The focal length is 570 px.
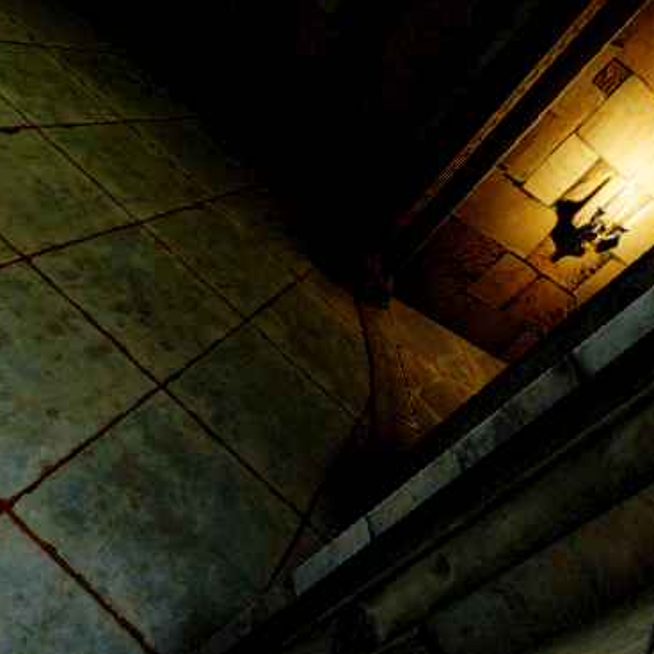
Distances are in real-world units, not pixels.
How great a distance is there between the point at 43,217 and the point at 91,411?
1526mm

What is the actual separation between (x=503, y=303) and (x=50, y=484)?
5.35m

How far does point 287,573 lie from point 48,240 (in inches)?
96.3

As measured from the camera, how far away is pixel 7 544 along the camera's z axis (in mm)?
2192

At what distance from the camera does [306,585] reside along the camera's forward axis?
5.69 ft

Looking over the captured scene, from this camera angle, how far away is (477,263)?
6.26 metres

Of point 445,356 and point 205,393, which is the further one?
point 445,356

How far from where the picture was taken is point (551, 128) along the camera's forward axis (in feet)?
17.7

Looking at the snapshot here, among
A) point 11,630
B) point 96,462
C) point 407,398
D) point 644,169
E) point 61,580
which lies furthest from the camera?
point 644,169

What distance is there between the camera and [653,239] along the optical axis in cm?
620

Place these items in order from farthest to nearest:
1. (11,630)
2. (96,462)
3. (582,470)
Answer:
(96,462) → (11,630) → (582,470)

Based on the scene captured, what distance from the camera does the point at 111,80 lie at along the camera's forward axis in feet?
18.6

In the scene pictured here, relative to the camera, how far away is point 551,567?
122 cm

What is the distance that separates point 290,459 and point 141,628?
4.56ft

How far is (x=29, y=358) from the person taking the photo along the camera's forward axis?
283cm

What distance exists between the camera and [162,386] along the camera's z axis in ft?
10.7

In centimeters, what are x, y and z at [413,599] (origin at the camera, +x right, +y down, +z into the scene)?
(20, 64, 137)

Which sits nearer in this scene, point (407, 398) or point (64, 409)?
point (64, 409)

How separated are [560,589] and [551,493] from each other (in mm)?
219

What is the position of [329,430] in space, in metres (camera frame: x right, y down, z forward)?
(0.01, 0.72, 3.97)

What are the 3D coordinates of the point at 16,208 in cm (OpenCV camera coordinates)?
(-198, -75, 351)

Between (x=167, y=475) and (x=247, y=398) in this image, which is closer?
(x=167, y=475)

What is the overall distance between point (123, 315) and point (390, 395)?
2414 mm
